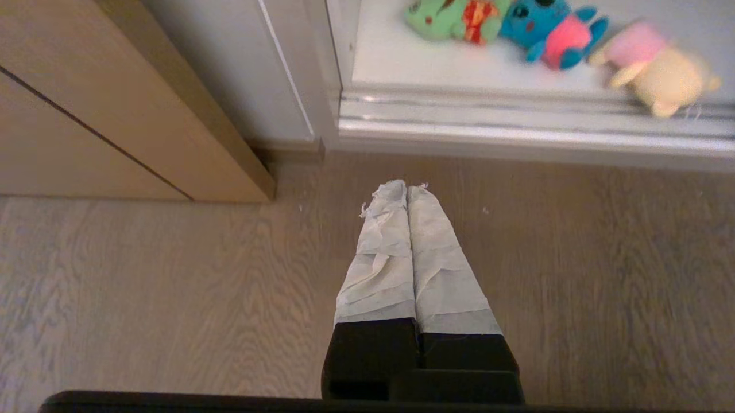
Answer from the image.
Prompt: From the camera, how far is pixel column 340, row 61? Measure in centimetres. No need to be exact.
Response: 69

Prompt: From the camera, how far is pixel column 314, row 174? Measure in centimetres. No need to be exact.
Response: 76

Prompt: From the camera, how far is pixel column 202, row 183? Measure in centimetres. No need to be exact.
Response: 63

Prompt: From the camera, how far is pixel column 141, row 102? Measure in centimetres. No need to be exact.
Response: 41

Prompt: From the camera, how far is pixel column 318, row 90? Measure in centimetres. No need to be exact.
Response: 58

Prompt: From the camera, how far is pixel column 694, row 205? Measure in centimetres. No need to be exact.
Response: 70

